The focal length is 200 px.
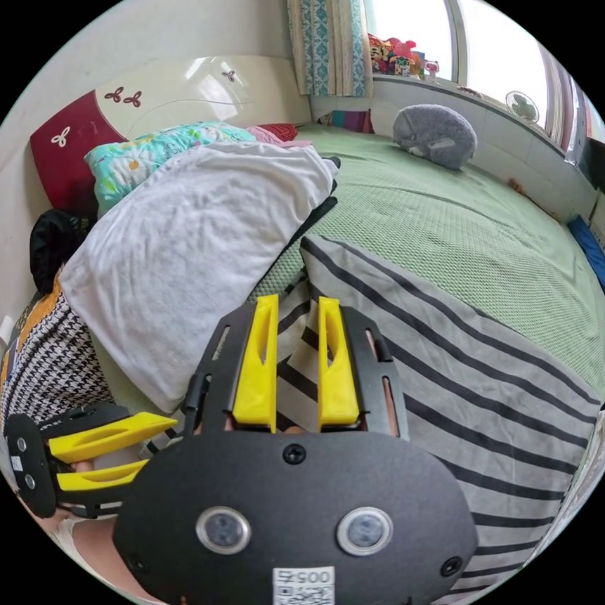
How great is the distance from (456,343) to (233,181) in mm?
308

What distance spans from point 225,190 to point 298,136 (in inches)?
39.24

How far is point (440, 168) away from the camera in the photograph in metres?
0.588

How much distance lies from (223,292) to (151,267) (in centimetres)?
8.9

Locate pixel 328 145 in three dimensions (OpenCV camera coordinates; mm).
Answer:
(116, -700, 705)

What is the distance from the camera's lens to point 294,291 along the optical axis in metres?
0.198

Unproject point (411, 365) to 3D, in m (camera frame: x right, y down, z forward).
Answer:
(0.098, 0.056, 0.155)

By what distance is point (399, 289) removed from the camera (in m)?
0.188

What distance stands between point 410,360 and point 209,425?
166mm

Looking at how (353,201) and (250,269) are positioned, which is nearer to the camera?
(250,269)

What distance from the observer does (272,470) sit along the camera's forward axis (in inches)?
1.59

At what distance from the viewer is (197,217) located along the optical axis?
187 millimetres

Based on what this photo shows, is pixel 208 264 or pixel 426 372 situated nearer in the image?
pixel 426 372

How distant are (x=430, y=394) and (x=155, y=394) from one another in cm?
26.8

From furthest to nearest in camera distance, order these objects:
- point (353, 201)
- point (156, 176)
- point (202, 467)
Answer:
1. point (353, 201)
2. point (156, 176)
3. point (202, 467)

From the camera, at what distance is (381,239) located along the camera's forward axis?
0.904ft

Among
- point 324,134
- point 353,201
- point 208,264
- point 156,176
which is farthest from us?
point 324,134

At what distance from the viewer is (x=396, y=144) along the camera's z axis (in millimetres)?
779

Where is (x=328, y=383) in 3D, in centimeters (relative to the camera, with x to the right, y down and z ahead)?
(1.0, 3.0, 7.0)

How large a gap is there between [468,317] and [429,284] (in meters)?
0.061

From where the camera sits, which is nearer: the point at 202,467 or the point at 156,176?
the point at 202,467

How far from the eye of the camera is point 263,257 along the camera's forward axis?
19.8cm

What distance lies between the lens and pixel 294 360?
6.25 inches
